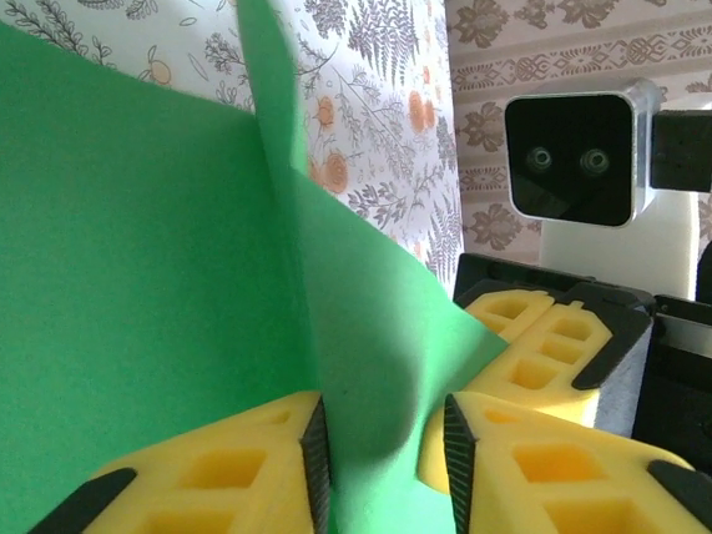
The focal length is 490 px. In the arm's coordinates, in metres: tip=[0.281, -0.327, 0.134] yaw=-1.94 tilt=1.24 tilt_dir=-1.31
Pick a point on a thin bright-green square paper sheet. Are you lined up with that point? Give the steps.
Thin bright-green square paper sheet: pixel (129, 260)
Spot straight below the gripper: (49, 383)
Gap right in the image ≈ 0.024 m
Gap up in the image ≈ 0.036 m
Image right, in the arm's axes = (cos(yaw), sin(yaw)) = (cos(-1.94), sin(-1.94)) = (-0.361, -0.933)
Image up, in the arm's axes = (-sin(yaw), cos(yaw)) = (0.933, -0.361)
Move = gap right * image right + gap up * image up = 0.024 * (-0.361, -0.933) + 0.036 * (0.933, -0.361) = (0.025, -0.035) m
Goal = tip + move = (0.281, -0.327) + (0.025, -0.035) = (0.306, -0.362) m
Length of the move = sqrt(0.025^2 + (-0.035)^2) = 0.043 m
Lined up (within 0.02 m)? 0.043 >= 0.02, so no
